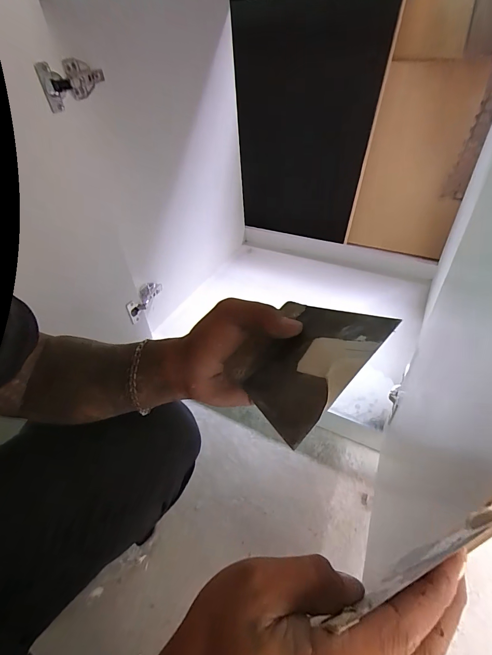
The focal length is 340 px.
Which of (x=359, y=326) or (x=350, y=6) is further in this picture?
(x=350, y=6)

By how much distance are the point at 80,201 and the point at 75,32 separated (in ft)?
0.957

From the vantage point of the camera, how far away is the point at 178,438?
0.428m

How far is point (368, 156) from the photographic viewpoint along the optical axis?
1.406 metres

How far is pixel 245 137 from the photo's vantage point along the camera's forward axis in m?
1.397

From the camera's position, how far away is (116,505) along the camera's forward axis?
0.385m

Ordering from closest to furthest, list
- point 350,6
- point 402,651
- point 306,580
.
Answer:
1. point 402,651
2. point 306,580
3. point 350,6

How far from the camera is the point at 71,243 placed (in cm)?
75.4

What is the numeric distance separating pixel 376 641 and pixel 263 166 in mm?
1641

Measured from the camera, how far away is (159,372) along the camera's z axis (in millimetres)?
308

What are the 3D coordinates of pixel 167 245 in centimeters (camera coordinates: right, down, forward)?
(-35.1, -36.8, 151.9)

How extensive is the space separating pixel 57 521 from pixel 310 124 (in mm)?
1341

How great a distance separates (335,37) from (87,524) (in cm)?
121.0

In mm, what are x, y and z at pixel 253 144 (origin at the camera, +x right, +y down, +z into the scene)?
(31, -766, 1410)

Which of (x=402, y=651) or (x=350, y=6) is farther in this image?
(x=350, y=6)

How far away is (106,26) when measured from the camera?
23.28 inches

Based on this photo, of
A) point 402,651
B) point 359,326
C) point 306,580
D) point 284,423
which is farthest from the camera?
point 359,326

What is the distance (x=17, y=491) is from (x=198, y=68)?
0.778m

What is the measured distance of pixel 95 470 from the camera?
0.399m

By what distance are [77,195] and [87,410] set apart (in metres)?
0.549

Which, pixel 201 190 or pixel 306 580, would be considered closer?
pixel 306 580

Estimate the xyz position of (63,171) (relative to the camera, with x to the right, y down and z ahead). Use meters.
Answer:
(-0.362, -0.310, 0.670)

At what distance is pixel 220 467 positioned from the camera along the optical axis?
0.719m
